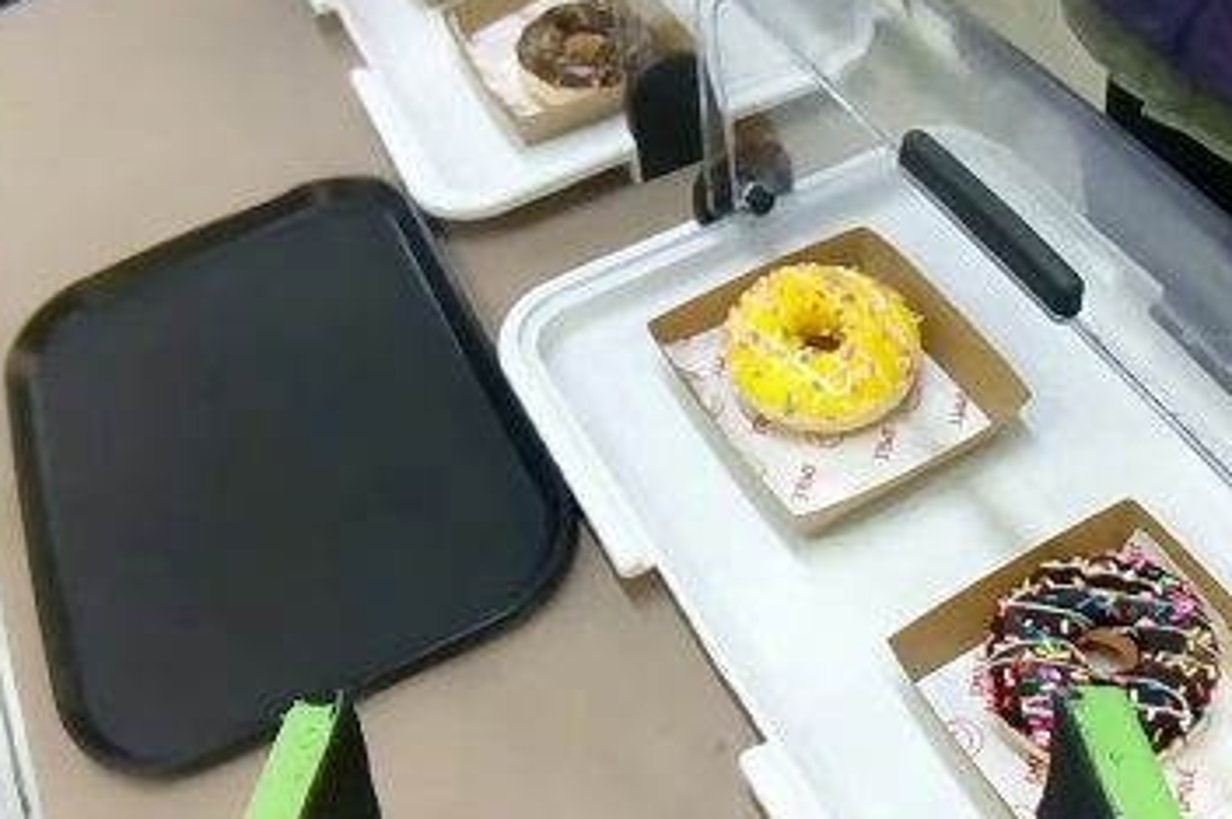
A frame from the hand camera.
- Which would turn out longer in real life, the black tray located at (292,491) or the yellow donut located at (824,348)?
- The black tray.
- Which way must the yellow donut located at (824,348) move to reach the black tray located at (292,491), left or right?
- Left.
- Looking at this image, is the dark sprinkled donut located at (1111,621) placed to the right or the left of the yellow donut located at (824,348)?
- Right.
